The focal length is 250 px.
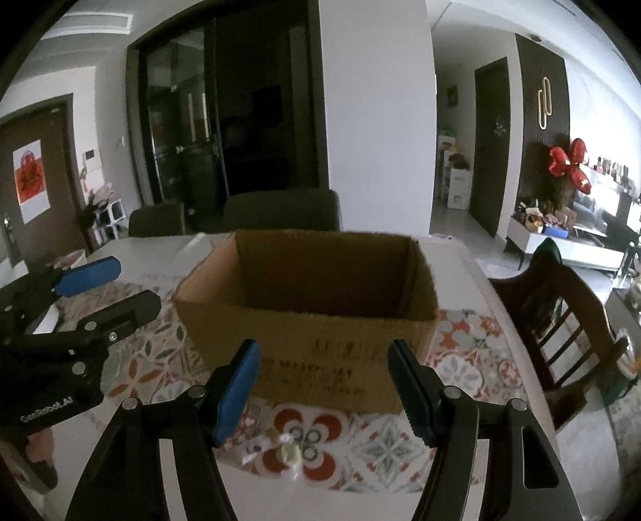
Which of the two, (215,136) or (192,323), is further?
(215,136)

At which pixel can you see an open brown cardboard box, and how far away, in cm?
[313, 316], 16.8 cm

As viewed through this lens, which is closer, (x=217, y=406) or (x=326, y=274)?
(x=217, y=406)

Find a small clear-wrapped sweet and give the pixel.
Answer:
(290, 453)

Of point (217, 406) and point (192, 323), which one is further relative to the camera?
point (192, 323)

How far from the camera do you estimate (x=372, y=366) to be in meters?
0.187

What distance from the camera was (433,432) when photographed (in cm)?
6.1

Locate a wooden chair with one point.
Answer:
(561, 313)

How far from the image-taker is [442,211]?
9.897 feet

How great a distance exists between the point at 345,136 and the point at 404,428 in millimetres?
1296

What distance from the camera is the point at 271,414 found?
248 mm

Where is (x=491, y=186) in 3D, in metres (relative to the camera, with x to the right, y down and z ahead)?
(1.949, -1.041, 2.270)

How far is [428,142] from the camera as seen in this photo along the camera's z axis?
3.590 ft

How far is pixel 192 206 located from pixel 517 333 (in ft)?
6.581

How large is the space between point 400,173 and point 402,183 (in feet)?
0.193

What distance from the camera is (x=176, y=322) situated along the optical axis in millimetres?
384

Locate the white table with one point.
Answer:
(452, 256)

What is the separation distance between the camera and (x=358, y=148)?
1.181m

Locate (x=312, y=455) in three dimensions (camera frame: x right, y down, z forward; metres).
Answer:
(-0.012, 0.184, 0.205)

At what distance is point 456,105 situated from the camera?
274.0cm

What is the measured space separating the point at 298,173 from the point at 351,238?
1346 millimetres
